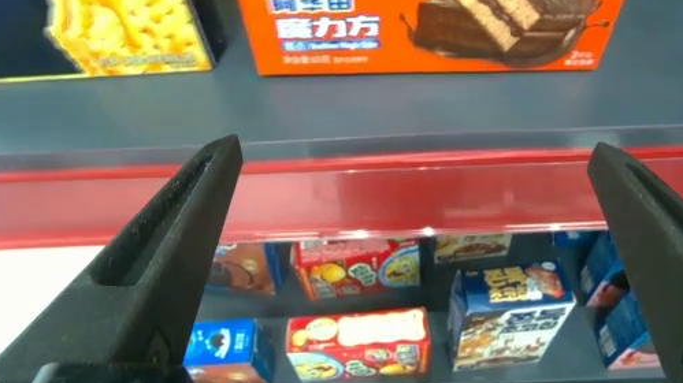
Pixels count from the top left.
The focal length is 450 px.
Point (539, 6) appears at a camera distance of 200 mm.
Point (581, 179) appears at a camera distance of 192 mm.
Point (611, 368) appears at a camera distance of 482 mm.
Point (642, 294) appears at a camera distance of 96 mm.
